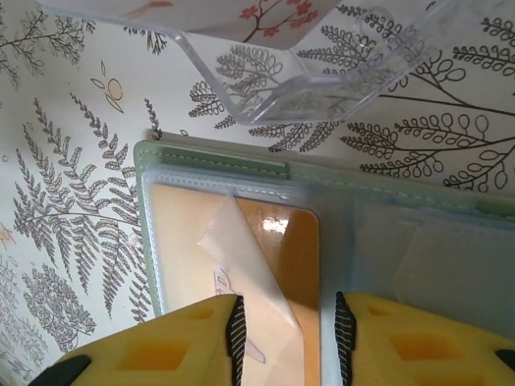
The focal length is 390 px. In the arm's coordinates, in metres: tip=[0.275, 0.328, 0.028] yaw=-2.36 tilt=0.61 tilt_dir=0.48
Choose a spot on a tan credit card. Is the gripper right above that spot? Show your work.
Tan credit card: at (288, 243)
Where the gripper would land: (300, 299)
Gap right in the image ≈ -0.003 m
Gap up in the image ≈ 0.016 m
Image right, in the arm's axes = (cos(yaw), sin(yaw)) = (cos(-2.36), sin(-2.36)) = (-0.710, -0.704)
Image up, in the arm's axes = (-sin(yaw), cos(yaw)) = (0.704, -0.710)
Move = gap right * image right + gap up * image up = -0.003 * (-0.710, -0.704) + 0.016 * (0.704, -0.710) = (0.013, -0.009) m
Goal = tip + move = (0.275, 0.328) + (0.013, -0.009) = (0.288, 0.319) m
Distance to move = sqrt(0.013^2 + (-0.009)^2) = 0.016 m
Lined up (within 0.02 m)? 0.016 < 0.02, so yes
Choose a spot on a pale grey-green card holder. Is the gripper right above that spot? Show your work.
Pale grey-green card holder: at (214, 164)
Where the gripper would land: (300, 299)
Gap right in the image ≈ -0.031 m
Gap up in the image ≈ 0.031 m
Image right, in the arm's axes = (cos(yaw), sin(yaw)) = (cos(-2.36), sin(-2.36)) = (-0.710, -0.704)
Image up, in the arm's axes = (-sin(yaw), cos(yaw)) = (0.704, -0.710)
Move = gap right * image right + gap up * image up = -0.031 * (-0.710, -0.704) + 0.031 * (0.704, -0.710) = (0.044, 0.000) m
Goal = tip + move = (0.275, 0.328) + (0.044, 0.000) = (0.319, 0.328) m
Distance to move = sqrt(0.044^2 + 0.000^2) = 0.044 m
Lined up (within 0.02 m)? 0.044 >= 0.02, so no
